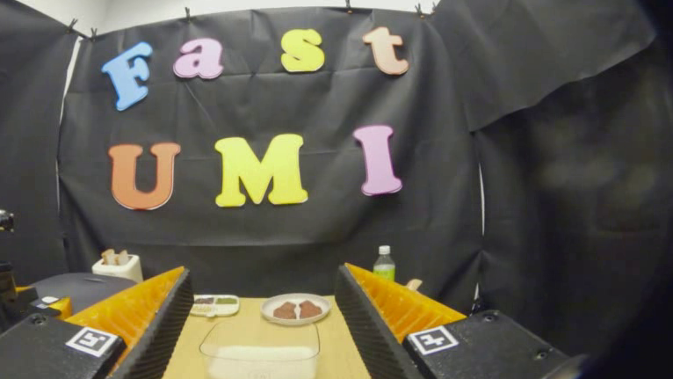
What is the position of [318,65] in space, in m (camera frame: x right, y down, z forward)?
(-0.056, -0.628, 1.163)

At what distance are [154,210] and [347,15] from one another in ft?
4.73

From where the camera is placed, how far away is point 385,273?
2.507 ft

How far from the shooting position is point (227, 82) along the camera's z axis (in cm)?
103.7

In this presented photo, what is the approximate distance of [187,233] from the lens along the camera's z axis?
94.8cm

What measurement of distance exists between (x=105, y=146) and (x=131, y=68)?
426mm

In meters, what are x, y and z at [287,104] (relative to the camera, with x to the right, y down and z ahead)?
(-0.192, -0.400, 1.108)

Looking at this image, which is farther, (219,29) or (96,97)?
(219,29)

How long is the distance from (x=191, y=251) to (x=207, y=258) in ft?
0.22

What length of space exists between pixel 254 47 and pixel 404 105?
0.74 m

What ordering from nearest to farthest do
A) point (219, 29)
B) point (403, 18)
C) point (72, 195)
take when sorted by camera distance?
point (72, 195)
point (219, 29)
point (403, 18)

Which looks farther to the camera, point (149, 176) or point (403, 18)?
point (403, 18)

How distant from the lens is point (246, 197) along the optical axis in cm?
104.0

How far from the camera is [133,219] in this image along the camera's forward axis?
865 mm

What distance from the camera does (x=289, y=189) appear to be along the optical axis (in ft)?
3.55

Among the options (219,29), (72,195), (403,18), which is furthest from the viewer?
(403,18)

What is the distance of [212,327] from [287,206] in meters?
0.59

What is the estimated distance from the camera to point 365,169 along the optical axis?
1.12m

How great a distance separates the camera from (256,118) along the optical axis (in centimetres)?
106.9

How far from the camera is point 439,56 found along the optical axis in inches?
48.41

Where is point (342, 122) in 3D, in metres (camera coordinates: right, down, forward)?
(0.031, -0.311, 1.147)

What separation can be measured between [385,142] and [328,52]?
1.831ft

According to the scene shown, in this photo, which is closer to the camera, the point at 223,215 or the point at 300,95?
the point at 223,215
